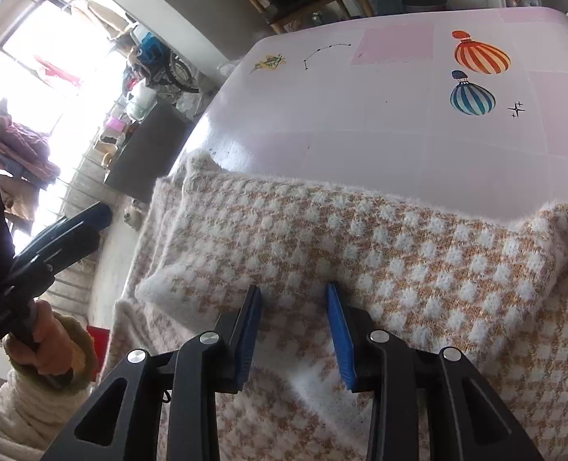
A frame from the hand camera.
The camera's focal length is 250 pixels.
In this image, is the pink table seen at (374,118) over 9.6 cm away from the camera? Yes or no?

Yes

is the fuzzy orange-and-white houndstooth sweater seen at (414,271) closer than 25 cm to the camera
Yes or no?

Yes

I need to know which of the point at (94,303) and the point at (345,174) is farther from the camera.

point at (94,303)

